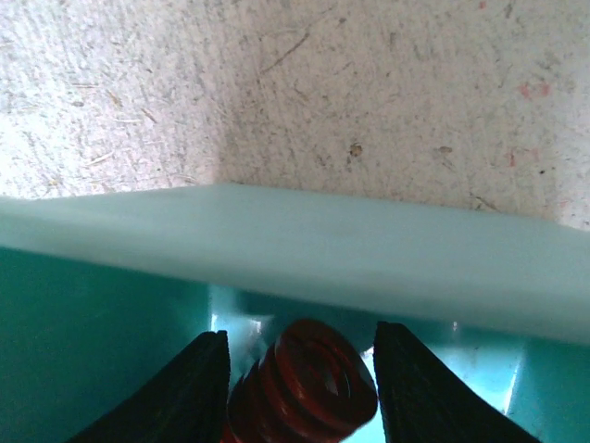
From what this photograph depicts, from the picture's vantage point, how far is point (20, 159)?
0.114m

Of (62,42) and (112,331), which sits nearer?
(112,331)

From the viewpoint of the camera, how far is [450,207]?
3.63 inches

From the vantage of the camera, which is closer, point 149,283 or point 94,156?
point 149,283

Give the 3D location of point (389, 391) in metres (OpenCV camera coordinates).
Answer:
(0.023, 0.041, 0.086)

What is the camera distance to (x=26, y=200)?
11.7 cm

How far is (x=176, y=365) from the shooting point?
7.2 cm

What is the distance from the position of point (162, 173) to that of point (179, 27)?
4.0 centimetres

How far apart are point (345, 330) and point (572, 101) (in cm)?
7.9

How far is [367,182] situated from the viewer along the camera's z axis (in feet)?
0.313

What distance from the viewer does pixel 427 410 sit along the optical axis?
0.063 m

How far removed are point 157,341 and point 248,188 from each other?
4.4cm

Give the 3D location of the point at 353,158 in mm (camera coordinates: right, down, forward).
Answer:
(15, -17, 95)

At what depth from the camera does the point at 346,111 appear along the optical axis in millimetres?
92

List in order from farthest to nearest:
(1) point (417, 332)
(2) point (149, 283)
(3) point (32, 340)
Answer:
(1) point (417, 332) → (2) point (149, 283) → (3) point (32, 340)

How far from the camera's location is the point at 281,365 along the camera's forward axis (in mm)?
87

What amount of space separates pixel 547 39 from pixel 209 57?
0.267 ft

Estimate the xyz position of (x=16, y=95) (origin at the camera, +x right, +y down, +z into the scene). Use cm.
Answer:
(-8.6, -3.9, 10.9)

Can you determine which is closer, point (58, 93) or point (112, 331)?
point (112, 331)

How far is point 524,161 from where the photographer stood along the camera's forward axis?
0.087m

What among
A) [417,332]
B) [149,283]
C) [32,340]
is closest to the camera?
[32,340]
